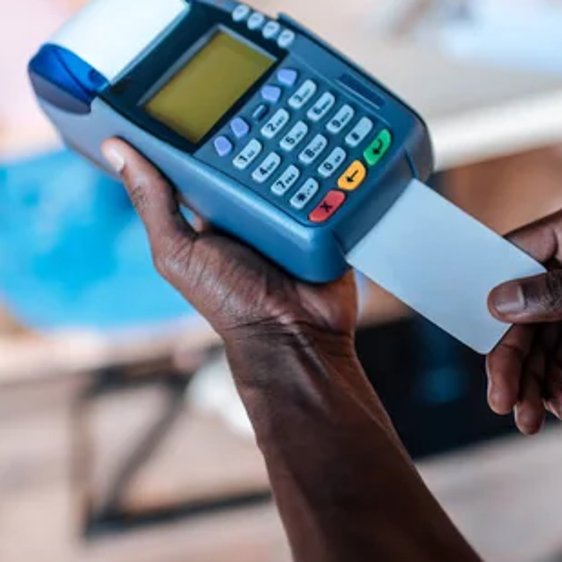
depth at the spot at <146, 51>: 61 centimetres.
estimated depth of the white plastic card near <442, 264>: 59 centimetres.
the spot at <357, 495> camera distance: 53 centimetres.
measured distance the spot at <253, 140> to the white plastic card near <442, 264>: 9 centimetres.
